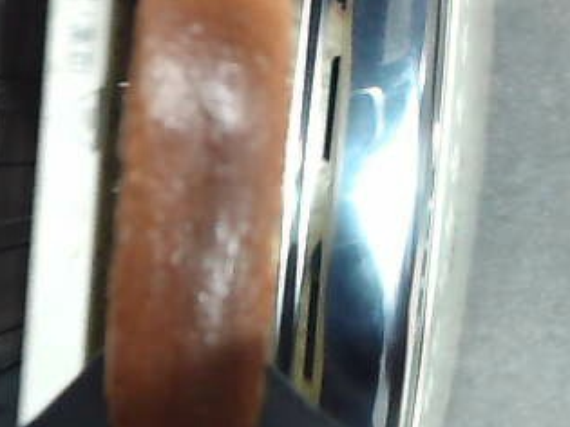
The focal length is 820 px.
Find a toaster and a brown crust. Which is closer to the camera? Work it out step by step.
Toaster: pixel (400, 100), depth ≈ 15.9 cm
Brown crust: pixel (201, 210), depth ≈ 8.2 cm
Depths: 8.2 < 15.9
Closer to the camera: brown crust
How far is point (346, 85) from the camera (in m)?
0.162
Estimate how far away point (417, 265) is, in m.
0.162
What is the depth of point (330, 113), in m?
0.164
